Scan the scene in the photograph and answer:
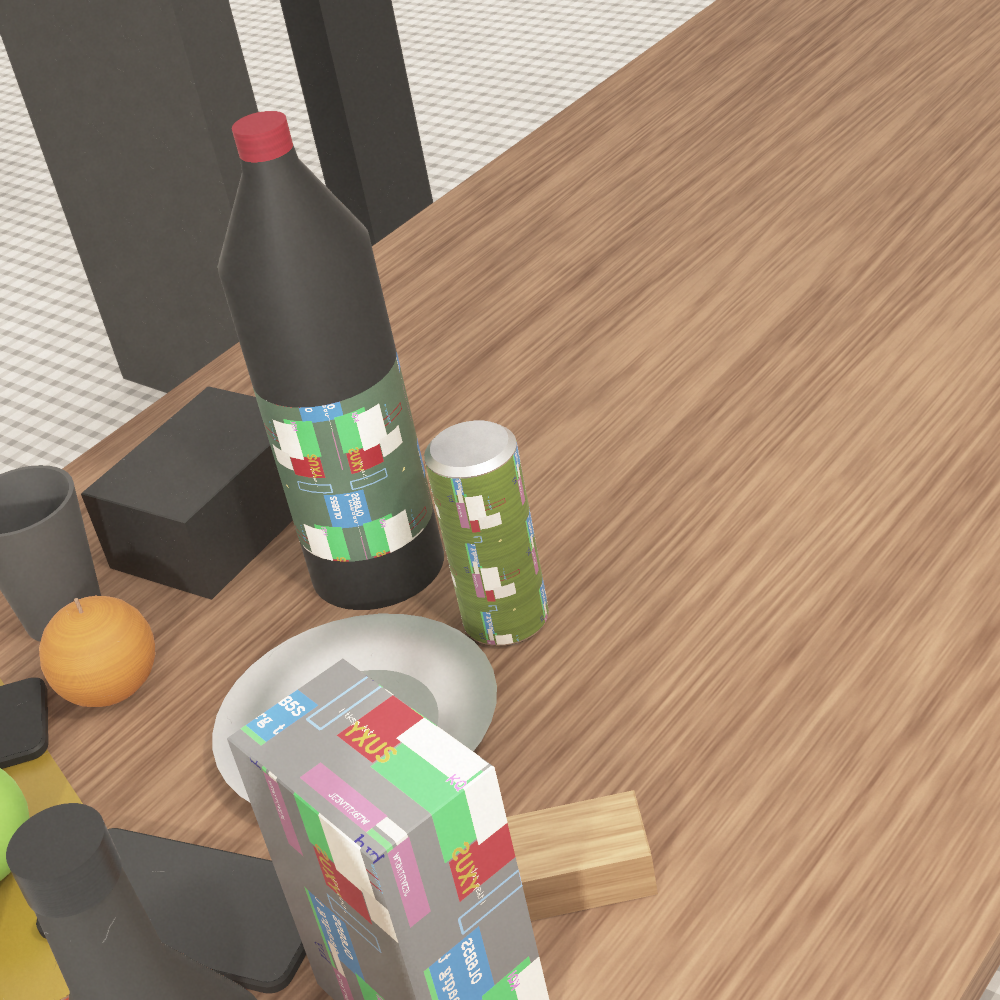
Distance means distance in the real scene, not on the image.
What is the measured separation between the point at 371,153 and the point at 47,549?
1.804 m

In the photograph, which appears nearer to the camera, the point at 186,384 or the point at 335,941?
the point at 335,941

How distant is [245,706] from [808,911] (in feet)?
1.147

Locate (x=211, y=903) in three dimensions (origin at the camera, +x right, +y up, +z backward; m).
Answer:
(-0.149, -0.209, -0.844)

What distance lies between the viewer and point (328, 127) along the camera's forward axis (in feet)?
8.779

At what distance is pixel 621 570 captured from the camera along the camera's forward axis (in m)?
1.019

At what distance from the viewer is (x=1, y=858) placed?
2.829ft

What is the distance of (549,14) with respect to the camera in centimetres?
380.5

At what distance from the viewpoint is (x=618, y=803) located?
82.3 centimetres

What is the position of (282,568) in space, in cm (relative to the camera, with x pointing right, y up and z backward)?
(-14.4, -4.5, -107.8)

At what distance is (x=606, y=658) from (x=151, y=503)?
31.3 cm

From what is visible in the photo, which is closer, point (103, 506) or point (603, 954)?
point (603, 954)

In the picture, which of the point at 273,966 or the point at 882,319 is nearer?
the point at 273,966

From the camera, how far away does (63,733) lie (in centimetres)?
98.2

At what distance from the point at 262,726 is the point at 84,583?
0.379 meters

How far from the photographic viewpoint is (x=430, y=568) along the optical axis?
1036 millimetres

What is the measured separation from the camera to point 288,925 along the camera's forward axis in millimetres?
824

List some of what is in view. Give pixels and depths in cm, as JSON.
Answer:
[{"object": "cup", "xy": [43, 548], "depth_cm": 100.4}]
